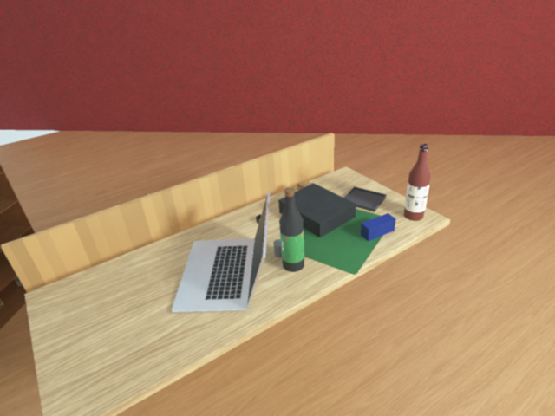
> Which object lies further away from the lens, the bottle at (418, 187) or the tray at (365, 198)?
the tray
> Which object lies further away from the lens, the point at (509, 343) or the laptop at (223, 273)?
the point at (509, 343)
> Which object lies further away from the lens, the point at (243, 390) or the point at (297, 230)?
the point at (243, 390)
